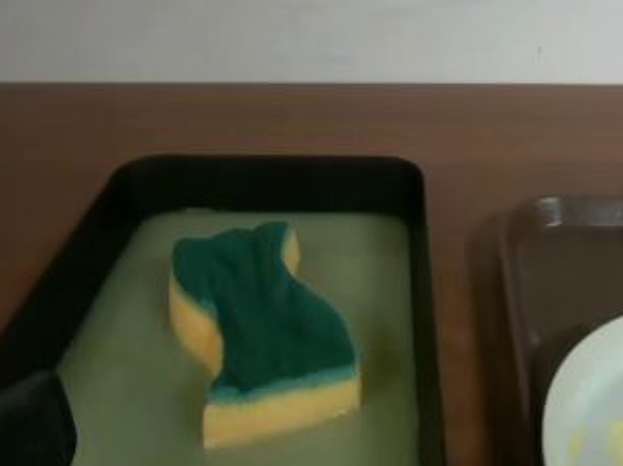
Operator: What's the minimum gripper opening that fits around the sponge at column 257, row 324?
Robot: About 0.073 meters
